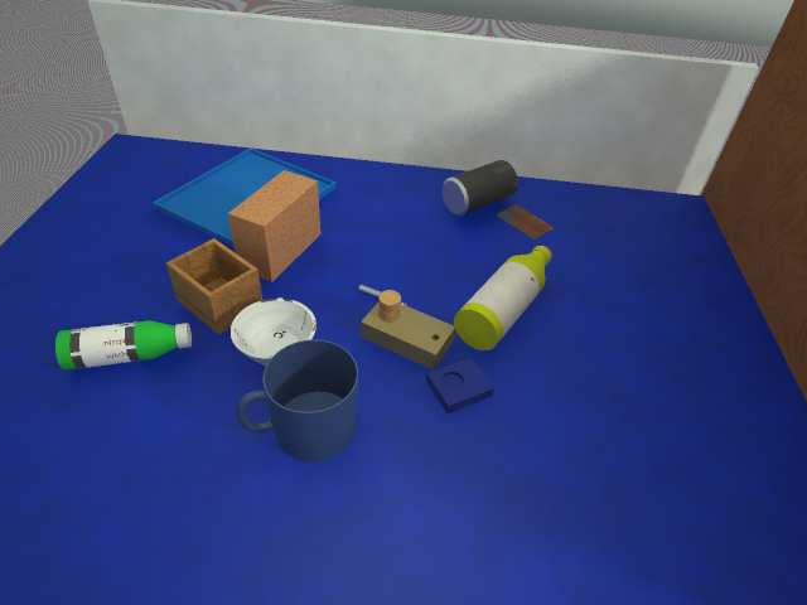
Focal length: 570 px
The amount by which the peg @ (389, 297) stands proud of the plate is 3 cm.
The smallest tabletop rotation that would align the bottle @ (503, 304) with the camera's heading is 33 degrees.
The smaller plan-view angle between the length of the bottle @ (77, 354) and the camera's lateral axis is 13 degrees.
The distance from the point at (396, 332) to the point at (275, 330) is 16 cm.
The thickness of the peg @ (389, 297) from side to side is 3 cm.
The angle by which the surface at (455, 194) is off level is 89 degrees.
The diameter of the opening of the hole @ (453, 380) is 3 cm.
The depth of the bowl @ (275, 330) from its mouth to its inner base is 4 cm.
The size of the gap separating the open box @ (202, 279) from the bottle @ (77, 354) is 3 cm.
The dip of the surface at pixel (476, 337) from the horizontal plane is 90 degrees.
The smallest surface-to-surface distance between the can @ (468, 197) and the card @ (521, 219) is 2 cm.
